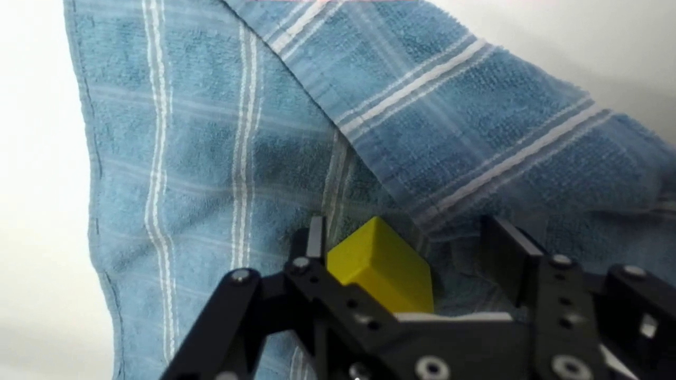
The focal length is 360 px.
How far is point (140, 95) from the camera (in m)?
0.23
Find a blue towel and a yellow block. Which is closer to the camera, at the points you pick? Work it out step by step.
Blue towel: pixel (280, 111), depth ≈ 21.3 cm
Yellow block: pixel (374, 262), depth ≈ 19.1 cm
Compare the depths: 19.1 < 21.3
Closer to the camera: yellow block
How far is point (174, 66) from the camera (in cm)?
21.4
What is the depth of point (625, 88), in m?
0.17
